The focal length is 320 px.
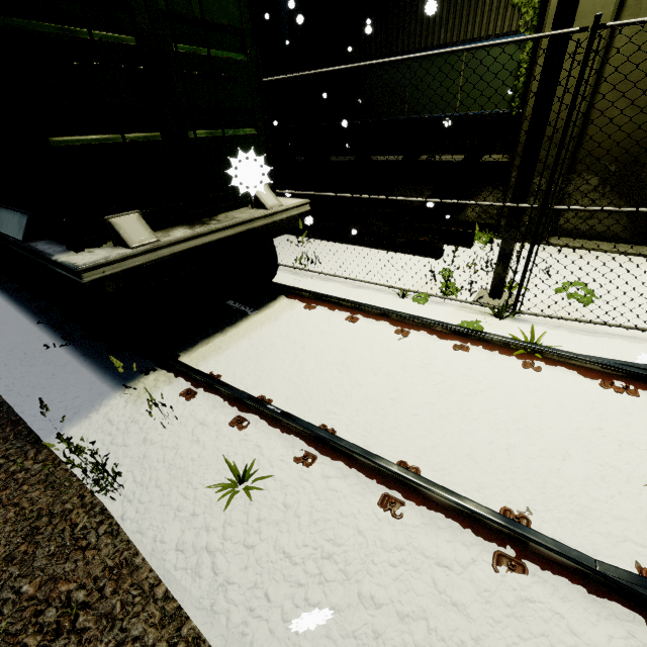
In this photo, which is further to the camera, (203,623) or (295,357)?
(295,357)

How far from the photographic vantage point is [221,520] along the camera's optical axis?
2250 mm

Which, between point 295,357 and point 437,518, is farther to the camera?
point 295,357

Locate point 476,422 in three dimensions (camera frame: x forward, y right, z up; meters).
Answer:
(2.82, 1.33, -0.86)

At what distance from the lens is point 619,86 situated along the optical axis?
579 cm

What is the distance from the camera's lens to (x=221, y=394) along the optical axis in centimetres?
316

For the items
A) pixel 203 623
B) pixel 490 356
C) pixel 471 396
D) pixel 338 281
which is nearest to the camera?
pixel 203 623

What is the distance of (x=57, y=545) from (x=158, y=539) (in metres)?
0.70

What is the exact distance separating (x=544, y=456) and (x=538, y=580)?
37.0 inches

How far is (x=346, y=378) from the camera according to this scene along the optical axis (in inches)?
133

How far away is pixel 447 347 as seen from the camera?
3.70m

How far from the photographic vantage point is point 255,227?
12.4 feet

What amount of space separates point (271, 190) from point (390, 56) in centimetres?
785

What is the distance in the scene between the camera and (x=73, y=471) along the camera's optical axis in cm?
271

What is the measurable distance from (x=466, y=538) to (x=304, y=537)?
1.01 metres

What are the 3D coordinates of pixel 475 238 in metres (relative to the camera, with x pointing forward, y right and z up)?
(7.27, 3.42, 1.92)

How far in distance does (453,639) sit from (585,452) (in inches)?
68.8

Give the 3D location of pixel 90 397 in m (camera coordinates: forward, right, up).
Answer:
(3.36, -2.42, -0.77)

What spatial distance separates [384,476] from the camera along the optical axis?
2.34m

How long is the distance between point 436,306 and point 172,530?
397 cm

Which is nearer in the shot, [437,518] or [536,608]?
[536,608]

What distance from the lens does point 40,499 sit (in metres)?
2.51

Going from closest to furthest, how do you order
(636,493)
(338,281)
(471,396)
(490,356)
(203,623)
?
(203,623), (636,493), (471,396), (490,356), (338,281)
